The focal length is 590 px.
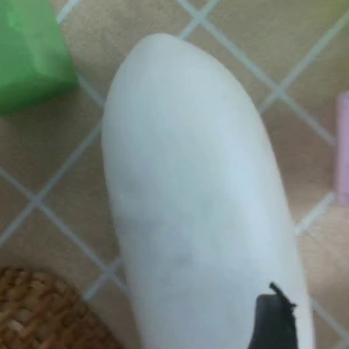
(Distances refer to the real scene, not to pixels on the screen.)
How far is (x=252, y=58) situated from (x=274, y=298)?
0.13m

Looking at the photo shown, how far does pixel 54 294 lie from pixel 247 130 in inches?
4.13

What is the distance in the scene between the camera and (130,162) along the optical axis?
0.18 meters

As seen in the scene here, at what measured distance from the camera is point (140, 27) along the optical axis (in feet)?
0.76

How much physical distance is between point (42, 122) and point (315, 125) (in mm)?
107

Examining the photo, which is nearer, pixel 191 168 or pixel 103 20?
pixel 191 168

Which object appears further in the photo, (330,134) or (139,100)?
(330,134)

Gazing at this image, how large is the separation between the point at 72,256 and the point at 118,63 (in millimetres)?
79

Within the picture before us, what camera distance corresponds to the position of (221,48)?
223mm

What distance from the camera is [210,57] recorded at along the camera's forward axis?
0.19 m

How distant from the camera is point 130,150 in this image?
179 mm

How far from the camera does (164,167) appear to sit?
17.2 cm

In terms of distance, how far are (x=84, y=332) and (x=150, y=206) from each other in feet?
0.23

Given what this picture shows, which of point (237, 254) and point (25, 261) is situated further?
point (25, 261)

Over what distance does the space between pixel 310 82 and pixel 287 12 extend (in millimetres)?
27

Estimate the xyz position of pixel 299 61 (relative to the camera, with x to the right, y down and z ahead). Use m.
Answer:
(0.046, -0.042, 0.216)

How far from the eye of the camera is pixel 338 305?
214 mm

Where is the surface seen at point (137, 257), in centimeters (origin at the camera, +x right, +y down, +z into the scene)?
(-1.1, 2.5, 17.8)

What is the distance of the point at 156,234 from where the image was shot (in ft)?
0.56

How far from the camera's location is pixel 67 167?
0.24m

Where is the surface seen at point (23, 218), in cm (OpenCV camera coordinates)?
(-6.1, 1.8, 24.2)
